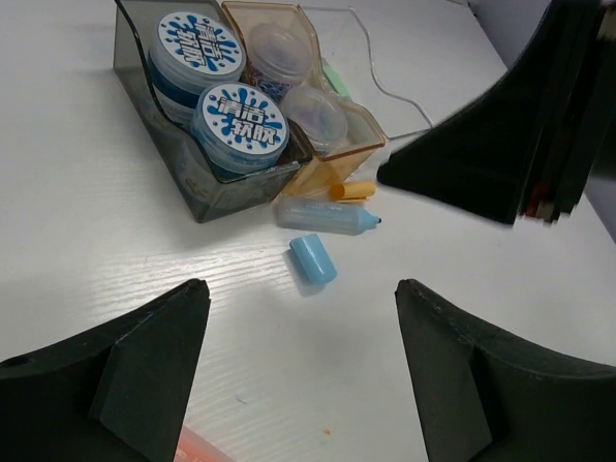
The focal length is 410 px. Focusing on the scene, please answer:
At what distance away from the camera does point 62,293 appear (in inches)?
9.39

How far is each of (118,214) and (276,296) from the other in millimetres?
124

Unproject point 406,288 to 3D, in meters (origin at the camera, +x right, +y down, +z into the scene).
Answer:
(0.033, 0.020, 0.135)

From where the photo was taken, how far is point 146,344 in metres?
0.10

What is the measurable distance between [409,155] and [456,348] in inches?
5.94

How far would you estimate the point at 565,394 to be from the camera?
1.88 inches

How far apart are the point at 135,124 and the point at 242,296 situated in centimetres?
15.6

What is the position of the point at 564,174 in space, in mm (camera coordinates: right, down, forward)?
(113, -25, 175)

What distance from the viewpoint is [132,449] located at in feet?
0.30

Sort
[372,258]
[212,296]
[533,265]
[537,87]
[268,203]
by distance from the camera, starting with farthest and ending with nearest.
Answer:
1. [533,265]
2. [372,258]
3. [268,203]
4. [212,296]
5. [537,87]

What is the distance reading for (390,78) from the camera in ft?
1.70

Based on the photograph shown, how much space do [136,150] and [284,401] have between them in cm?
21.0

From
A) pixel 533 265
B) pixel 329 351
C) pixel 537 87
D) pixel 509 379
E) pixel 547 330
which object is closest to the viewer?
pixel 509 379

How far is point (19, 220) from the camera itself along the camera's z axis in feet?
0.81

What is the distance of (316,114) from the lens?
0.34 metres

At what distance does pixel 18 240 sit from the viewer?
0.24 m

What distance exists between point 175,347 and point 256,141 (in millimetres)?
175

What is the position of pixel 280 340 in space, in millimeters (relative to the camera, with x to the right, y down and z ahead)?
(-19, 78, 287)

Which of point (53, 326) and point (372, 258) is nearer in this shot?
point (53, 326)

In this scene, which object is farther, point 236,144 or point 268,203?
point 268,203

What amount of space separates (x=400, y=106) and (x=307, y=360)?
0.34 meters

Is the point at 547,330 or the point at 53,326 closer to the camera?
the point at 53,326

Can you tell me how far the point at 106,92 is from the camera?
1.035 ft
